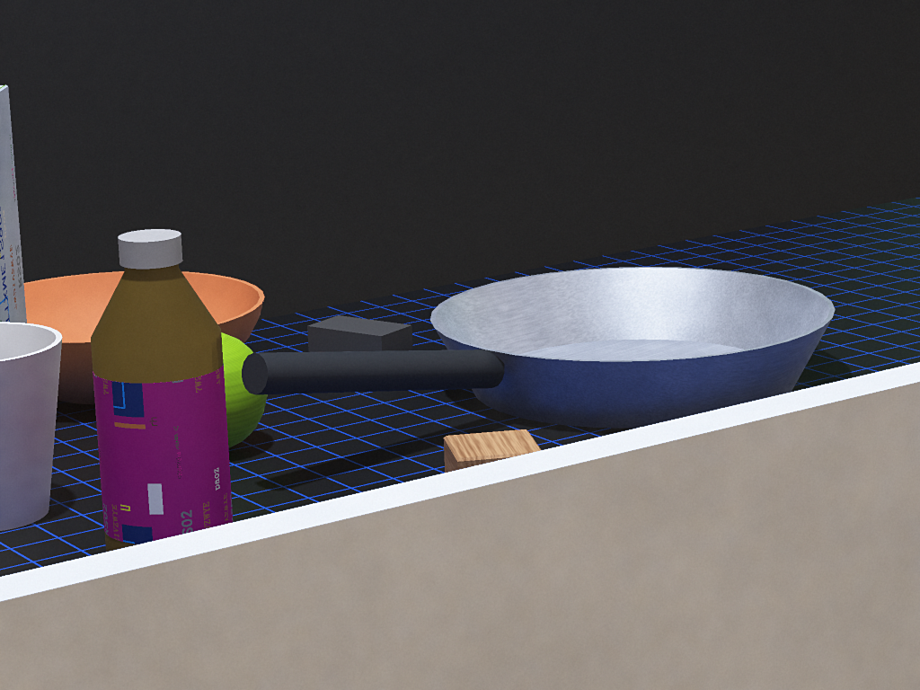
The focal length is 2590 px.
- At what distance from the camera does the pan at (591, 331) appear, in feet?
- Roughly 5 feet
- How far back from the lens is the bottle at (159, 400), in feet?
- Roughly 4 feet
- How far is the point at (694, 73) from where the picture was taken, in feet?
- Roughly 7 feet
